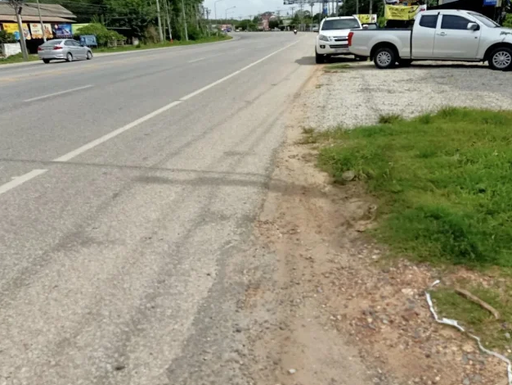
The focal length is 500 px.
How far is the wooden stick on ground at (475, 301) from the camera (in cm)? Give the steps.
Opposite edges: (456, 288), (500, 316)
True span ~ 30.2 cm
Apparent span = sqrt((500 - 456)**2 + (316 - 288)**2) = 52 px
Distance = focal length * true span / apparent span = 500 * 30.2 / 52 = 290.4 cm
